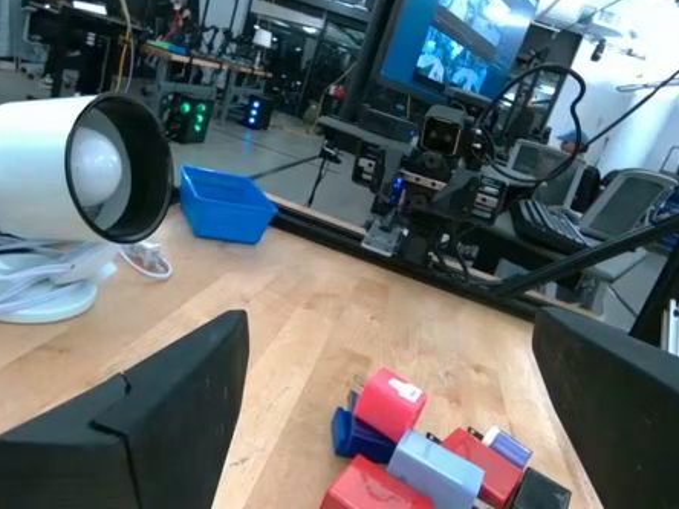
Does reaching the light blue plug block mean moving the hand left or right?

right

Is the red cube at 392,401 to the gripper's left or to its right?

right

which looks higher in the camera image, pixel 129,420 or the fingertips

the fingertips

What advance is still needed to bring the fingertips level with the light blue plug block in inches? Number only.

5.6

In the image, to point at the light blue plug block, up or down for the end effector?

down

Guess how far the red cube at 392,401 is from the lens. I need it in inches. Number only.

12.9

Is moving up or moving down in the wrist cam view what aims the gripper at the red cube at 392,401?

down

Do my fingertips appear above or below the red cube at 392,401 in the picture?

above

